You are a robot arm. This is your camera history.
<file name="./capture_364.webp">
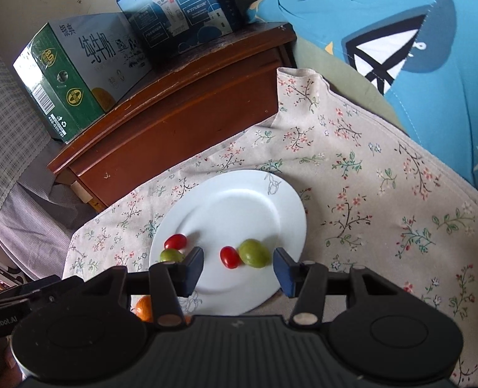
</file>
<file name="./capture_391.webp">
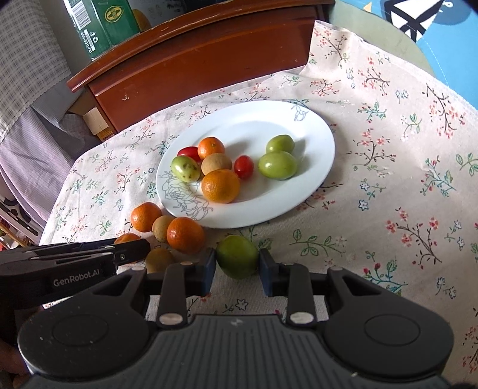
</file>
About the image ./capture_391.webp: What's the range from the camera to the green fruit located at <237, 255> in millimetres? 134 mm
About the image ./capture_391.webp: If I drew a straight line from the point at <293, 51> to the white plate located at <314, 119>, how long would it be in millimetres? 179 mm
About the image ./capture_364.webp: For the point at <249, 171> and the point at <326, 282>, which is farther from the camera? The point at <249, 171>
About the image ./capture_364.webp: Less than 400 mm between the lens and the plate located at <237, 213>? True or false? True
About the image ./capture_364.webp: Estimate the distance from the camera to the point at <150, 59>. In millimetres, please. 505 mm
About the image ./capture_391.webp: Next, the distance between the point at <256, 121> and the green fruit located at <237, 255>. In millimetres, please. 206 mm
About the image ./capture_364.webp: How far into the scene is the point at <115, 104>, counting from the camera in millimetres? 333 mm
